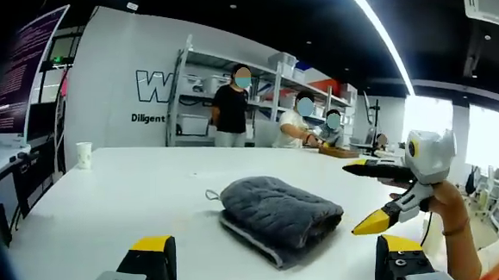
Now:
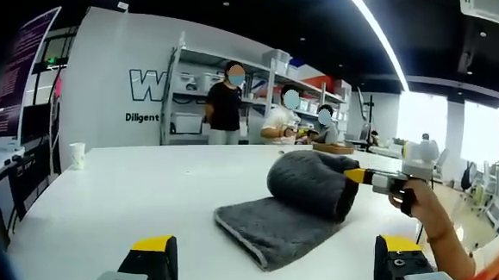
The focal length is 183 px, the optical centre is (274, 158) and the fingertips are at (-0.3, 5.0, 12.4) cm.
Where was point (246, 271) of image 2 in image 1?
[251, 272]
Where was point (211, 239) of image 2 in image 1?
[217, 240]
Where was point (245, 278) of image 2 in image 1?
[249, 279]
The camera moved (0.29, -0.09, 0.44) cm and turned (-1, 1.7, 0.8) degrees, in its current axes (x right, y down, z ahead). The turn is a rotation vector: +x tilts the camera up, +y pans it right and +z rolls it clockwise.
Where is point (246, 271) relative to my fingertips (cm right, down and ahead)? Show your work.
Match in image 1: (251, 272)
Lens distortion: too large to triangulate
Depth ≈ 18.6 cm
Right of the camera ≈ -3.4 cm
Down from the camera ≈ 13.5 cm
Offset = (right, down, depth) − fingertips = (-3.4, 13.5, 18.6) − (-0.3, 5.0, 12.4) = (-3.1, 8.5, 6.2) cm
Would the fingertips close on that exact spot? no
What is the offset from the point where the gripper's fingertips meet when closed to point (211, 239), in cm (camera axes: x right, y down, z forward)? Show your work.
Match in image 1: (217, 240)
Lens distortion: too large to triangulate
Depth ≈ 23.7 cm
Right of the camera ≈ -9.2 cm
Down from the camera ≈ 11.9 cm
Offset = (right, down, depth) − fingertips = (-9.2, 11.9, 23.7) − (-0.3, 5.0, 12.4) = (-8.9, 6.9, 11.3) cm
Would the fingertips close on that exact spot? no
